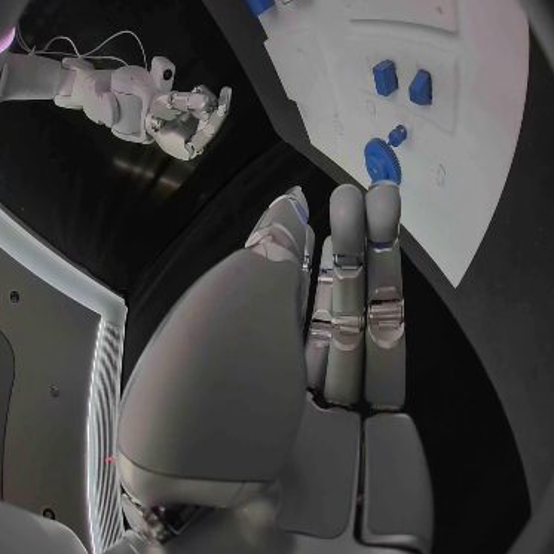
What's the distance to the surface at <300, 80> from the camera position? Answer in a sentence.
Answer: Along the camera's viewing axis, the surface at <300, 80> is 267 millimetres out.
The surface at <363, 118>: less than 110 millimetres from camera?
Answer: no
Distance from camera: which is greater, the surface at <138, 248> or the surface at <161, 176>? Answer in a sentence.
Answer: Ranking the surface at <138, 248> and the surface at <161, 176> by depth, the farther comes out as the surface at <138, 248>.
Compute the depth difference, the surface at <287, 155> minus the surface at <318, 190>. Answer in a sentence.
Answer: Depth-wise, the surface at <287, 155> exceeds the surface at <318, 190> by 157 millimetres.
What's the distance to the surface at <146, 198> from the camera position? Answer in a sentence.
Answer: The distance between the lens and the surface at <146, 198> is 936 millimetres.
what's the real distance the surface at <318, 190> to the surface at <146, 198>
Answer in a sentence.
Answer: The Euclidean distance from the surface at <318, 190> to the surface at <146, 198> measures 914 millimetres.
